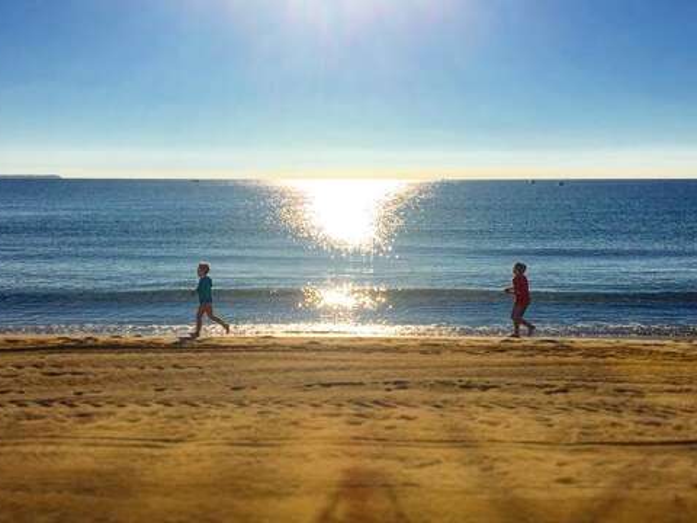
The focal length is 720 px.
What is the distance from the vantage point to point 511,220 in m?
77.0

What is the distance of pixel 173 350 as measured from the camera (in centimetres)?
1389

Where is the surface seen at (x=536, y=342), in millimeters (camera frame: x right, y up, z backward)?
(3909, -1676, -14976)

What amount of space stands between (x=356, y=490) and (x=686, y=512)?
2994mm

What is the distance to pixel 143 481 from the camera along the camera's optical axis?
23.2ft

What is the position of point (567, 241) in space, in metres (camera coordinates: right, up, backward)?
(15.65, 1.40, -51.59)

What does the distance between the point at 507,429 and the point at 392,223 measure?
6873 cm

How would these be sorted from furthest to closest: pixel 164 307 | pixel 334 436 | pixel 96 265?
pixel 96 265 > pixel 164 307 > pixel 334 436

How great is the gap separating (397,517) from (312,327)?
559 inches

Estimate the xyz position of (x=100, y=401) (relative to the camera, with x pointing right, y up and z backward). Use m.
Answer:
(-3.39, -1.92, -9.88)

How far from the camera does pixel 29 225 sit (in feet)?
213

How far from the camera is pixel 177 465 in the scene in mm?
7472

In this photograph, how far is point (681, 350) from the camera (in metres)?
14.4

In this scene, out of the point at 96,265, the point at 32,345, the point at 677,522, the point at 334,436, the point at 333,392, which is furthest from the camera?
the point at 96,265

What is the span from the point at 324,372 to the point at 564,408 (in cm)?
391

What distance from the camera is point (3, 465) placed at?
24.6ft

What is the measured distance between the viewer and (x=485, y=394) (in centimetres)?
1029

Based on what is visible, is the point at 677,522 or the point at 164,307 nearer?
the point at 677,522

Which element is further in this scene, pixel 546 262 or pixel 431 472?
pixel 546 262

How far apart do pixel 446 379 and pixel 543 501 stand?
14.9 ft

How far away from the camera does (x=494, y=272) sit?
112ft

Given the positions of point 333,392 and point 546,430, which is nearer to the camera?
point 546,430

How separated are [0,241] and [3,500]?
1847 inches
